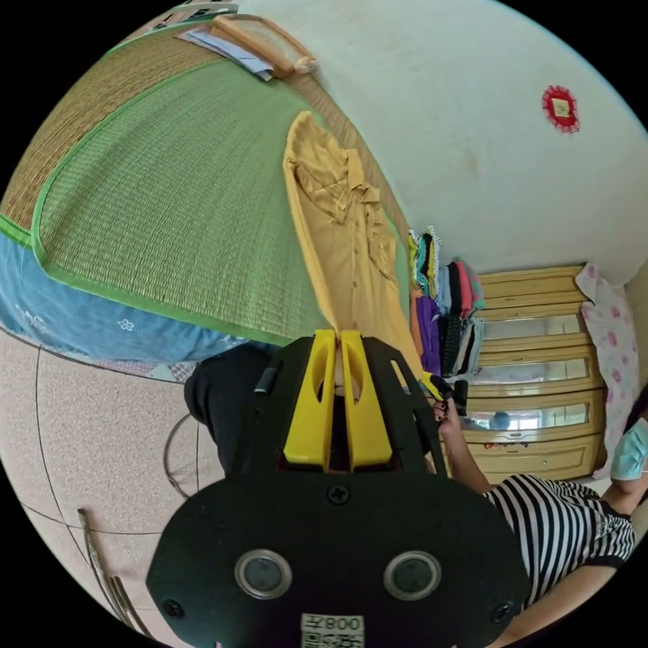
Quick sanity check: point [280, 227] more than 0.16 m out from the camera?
Yep.
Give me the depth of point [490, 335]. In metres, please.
1.434 m.
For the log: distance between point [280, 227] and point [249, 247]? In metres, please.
0.089 m.
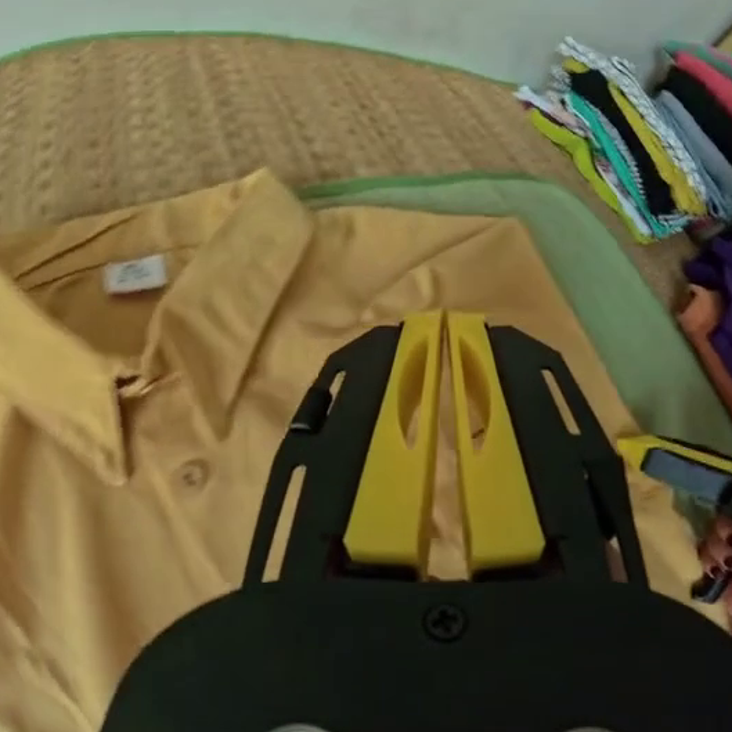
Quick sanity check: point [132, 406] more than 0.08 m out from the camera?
Yep.
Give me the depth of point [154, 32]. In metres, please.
0.318 m.
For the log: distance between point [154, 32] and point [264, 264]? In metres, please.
0.387 m.
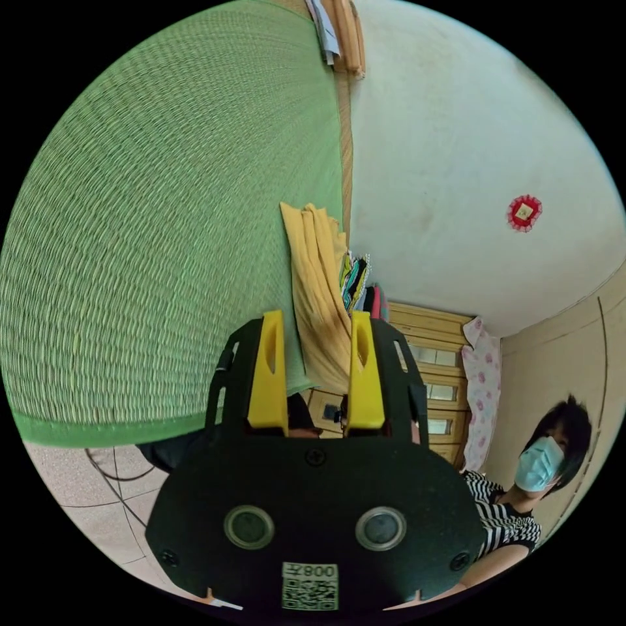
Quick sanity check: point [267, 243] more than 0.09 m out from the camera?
Yep.
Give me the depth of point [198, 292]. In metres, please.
0.123 m.
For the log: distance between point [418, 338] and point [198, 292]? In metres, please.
2.173 m.
